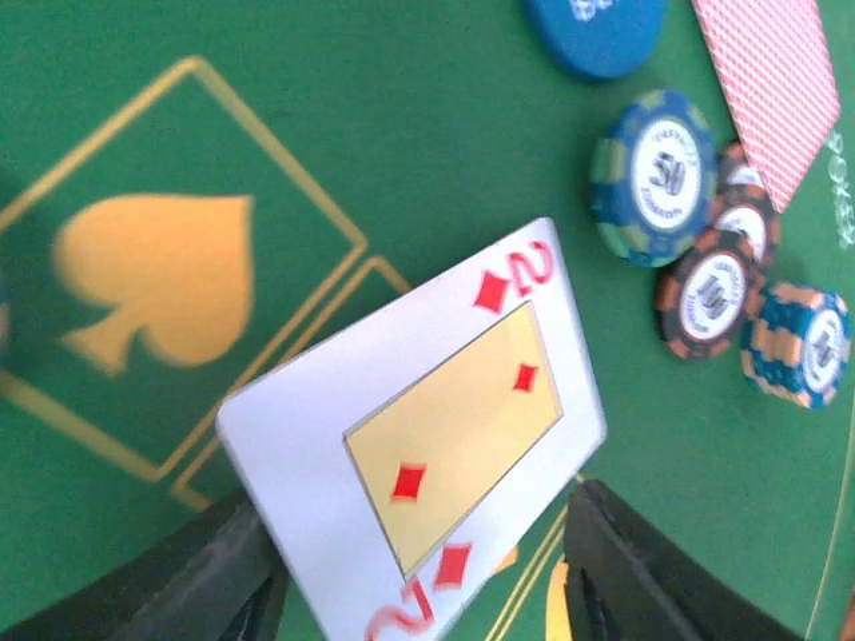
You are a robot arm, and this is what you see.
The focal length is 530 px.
Would a gripper moving from the red-backed card at (767, 46) to the blue chip at (597, 39) need to go leftward in the frame?
Answer:
yes
Turn the picture upside down. Is the face-up card at (398, 453) now to the right or left of the red-backed card at (767, 46)?
Answer:
right
In image pixel coordinates, with x growing rightward, does the face-up card at (398, 453) have a larger x value than the blue chip at (597, 39)?
Answer:
no
